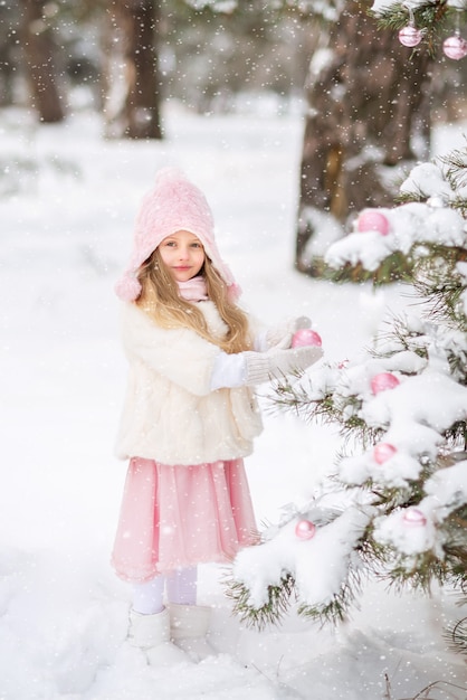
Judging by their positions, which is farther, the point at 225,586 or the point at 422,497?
the point at 225,586

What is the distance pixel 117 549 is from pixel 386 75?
14.8 ft

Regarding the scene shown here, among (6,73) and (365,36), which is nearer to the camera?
(365,36)

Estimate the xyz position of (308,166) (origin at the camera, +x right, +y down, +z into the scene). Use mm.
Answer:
(608, -1482, 6809)

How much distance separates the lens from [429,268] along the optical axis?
2008 mm

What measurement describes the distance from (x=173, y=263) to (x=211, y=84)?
23.7 m

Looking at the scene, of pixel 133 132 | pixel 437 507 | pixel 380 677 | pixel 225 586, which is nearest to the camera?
pixel 437 507

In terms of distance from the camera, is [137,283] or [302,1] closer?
[137,283]

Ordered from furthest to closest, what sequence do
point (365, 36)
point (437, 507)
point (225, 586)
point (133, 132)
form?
point (133, 132) > point (365, 36) > point (225, 586) > point (437, 507)

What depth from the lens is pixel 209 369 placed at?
2.61m

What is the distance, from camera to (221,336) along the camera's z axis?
9.28 ft

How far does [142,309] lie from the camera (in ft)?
9.02

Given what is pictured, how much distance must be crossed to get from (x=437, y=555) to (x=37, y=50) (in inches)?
519

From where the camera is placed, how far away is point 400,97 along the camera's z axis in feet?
20.5

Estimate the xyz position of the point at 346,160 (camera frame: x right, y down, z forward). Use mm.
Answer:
(876, -1464, 6527)

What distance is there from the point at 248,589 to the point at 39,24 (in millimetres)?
12352

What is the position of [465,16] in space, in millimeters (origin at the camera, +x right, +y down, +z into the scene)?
(544, -782, 1981)

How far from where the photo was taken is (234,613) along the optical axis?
92.8 inches

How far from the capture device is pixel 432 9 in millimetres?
2125

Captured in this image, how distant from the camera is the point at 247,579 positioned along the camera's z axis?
7.32 feet

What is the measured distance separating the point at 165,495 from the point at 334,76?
4.53 meters

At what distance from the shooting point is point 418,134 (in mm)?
6457

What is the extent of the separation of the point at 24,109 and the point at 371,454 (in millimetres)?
17706
